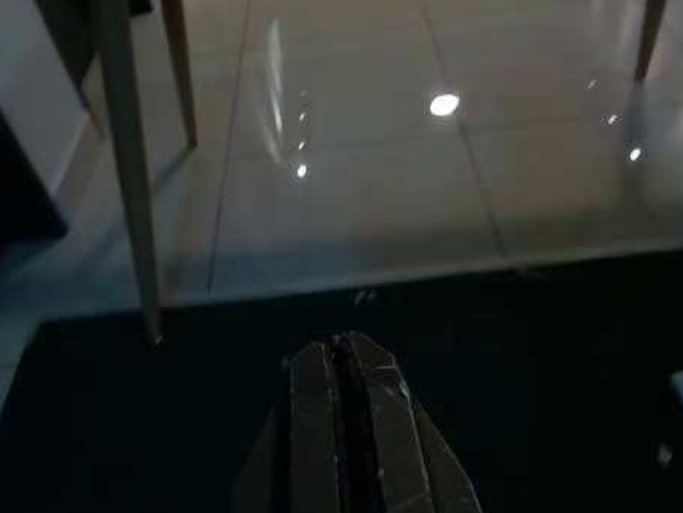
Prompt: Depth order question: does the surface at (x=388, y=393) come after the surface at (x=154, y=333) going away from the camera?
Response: No.

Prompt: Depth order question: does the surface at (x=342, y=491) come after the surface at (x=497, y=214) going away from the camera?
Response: No.

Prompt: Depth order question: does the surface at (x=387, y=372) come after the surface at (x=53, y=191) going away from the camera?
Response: No.

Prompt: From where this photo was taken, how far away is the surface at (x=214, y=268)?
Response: About 118.5 centimetres.

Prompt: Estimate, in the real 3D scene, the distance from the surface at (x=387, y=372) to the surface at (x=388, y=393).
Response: About 0.7 centimetres, straight-line.

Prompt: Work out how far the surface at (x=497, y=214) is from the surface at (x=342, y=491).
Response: 117.1 centimetres

